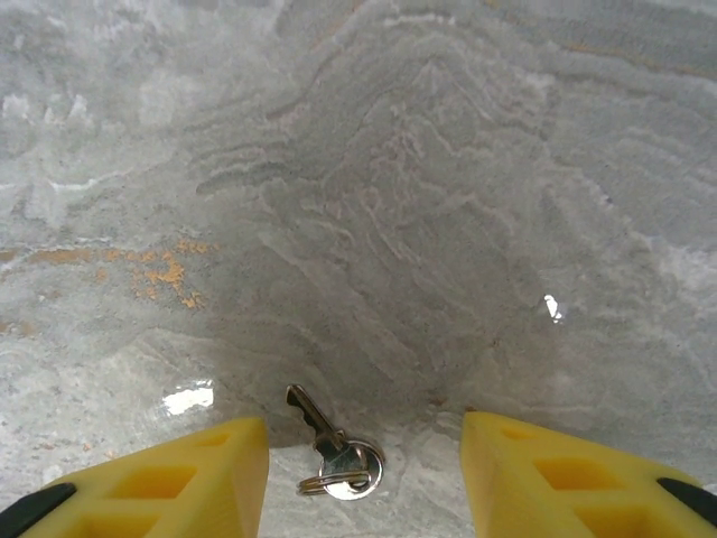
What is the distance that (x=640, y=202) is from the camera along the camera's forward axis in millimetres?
77

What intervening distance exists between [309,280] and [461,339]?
0.032 metres

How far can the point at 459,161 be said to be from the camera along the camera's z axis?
76 millimetres

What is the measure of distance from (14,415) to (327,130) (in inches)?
3.73

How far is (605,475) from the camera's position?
0.218ft

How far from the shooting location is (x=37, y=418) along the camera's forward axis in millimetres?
98

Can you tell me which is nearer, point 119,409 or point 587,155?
point 587,155

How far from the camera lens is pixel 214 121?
0.076m

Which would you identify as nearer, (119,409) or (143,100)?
(143,100)

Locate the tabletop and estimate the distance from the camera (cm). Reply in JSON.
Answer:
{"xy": [448, 168], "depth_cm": 7.7}

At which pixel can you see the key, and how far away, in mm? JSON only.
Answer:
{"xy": [327, 439], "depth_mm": 95}

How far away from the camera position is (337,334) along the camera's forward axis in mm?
88

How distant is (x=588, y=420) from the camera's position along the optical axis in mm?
91

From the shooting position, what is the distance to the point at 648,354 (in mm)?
86

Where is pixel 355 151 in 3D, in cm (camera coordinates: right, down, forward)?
(-0.1, -2.0, 7.7)

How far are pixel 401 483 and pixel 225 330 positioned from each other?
52 millimetres

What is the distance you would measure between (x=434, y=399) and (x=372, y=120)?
0.057 meters

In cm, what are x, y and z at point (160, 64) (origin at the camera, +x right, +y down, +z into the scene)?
(-3.4, -3.5, 7.4)
